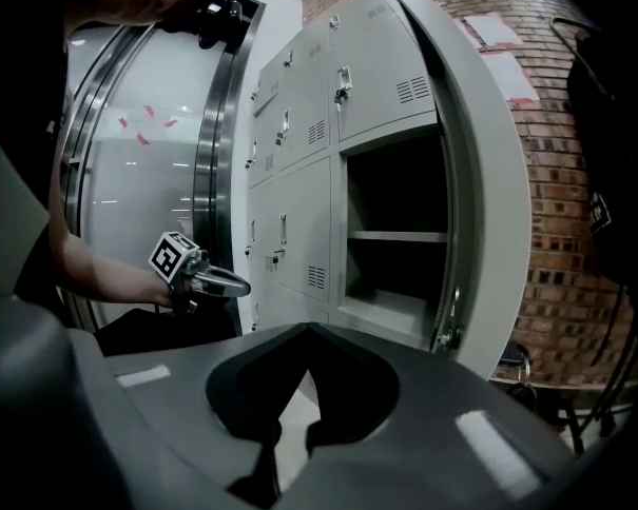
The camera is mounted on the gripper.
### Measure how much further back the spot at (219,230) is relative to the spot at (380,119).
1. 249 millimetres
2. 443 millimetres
2

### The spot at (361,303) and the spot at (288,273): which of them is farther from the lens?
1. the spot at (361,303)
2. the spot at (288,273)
2

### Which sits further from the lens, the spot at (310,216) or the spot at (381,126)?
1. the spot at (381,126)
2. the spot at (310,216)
2

